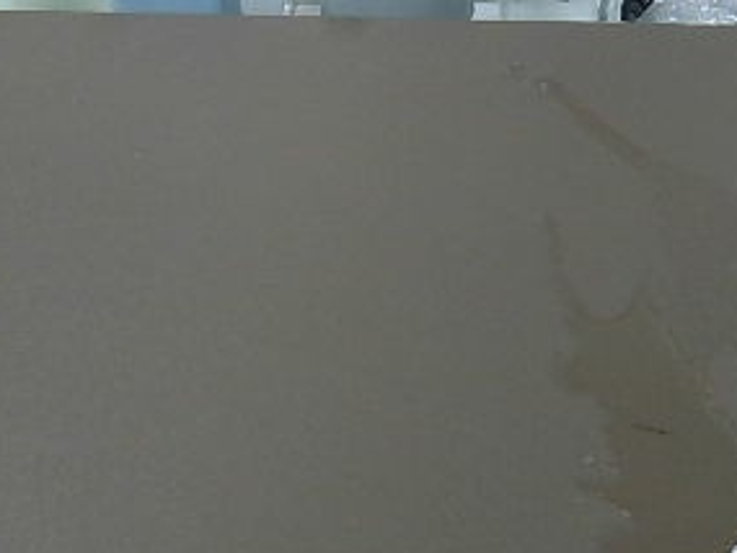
How far from the camera would you say the point at (x=521, y=288) is?
(A) 14.1 inches
(B) 7.8 inches
Answer:
(A) 14.1 inches
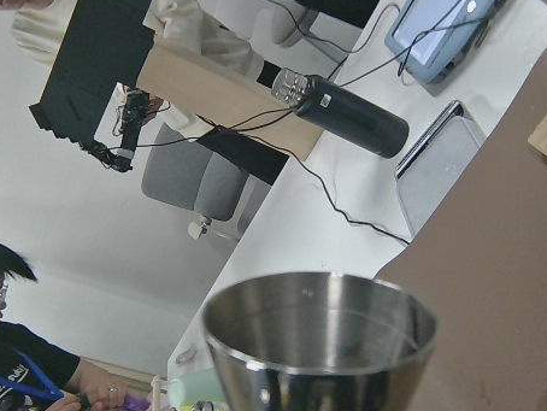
How far from the camera would you say the point at (x=463, y=369) is?
(A) 19.5 inches
(B) 11.2 inches
(C) 34.1 inches
(D) 59.3 inches
Answer:
(A) 19.5 inches
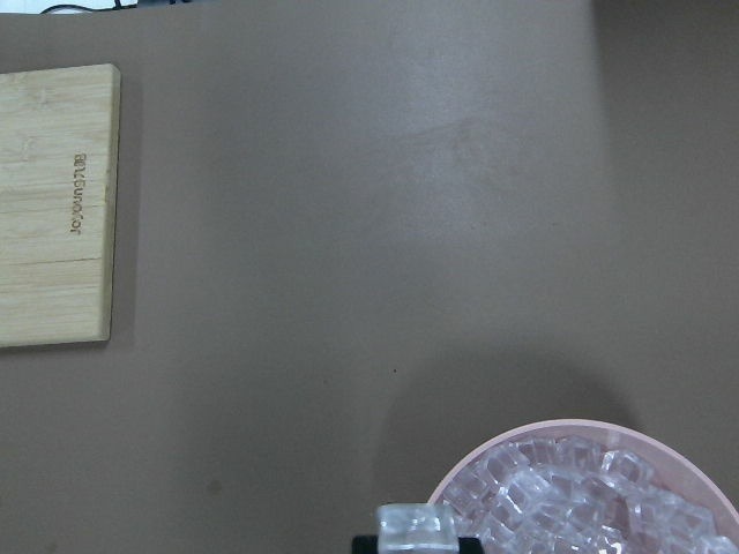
How far from the camera would you say the point at (x=343, y=421) is?
(A) 16.1 inches
(B) 29.0 inches
(C) 5.0 inches
(D) 8.9 inches
Answer:
(A) 16.1 inches
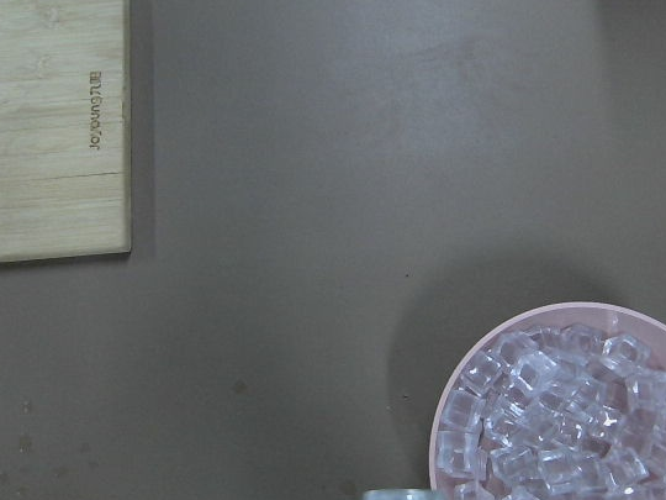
How far from the camera would you say the point at (x=143, y=216) is?
(A) 19.3 inches
(B) 29.7 inches
Answer:
(A) 19.3 inches
